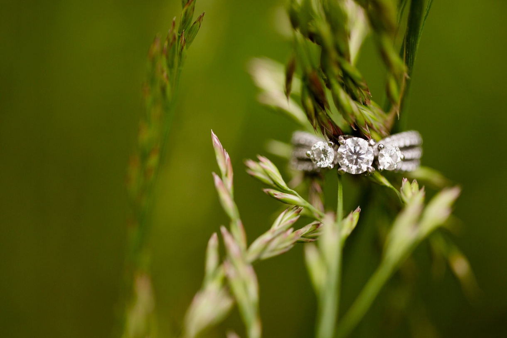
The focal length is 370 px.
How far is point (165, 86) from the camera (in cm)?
5.4
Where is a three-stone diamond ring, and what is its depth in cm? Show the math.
Pixel: (357, 153)
Opposite edges: (293, 154), (422, 153)
Apparent size = √((422 - 293)² + (154 - 153)²) = 129 px
Actual size ≈ 2.1 cm
Depth = focal length × actual size / apparent size = 370 × 2.1 / 129 = 6.0 cm
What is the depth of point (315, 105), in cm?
4.9
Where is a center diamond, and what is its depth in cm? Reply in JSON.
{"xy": [355, 155], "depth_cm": 5.6}
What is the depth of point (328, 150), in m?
0.059
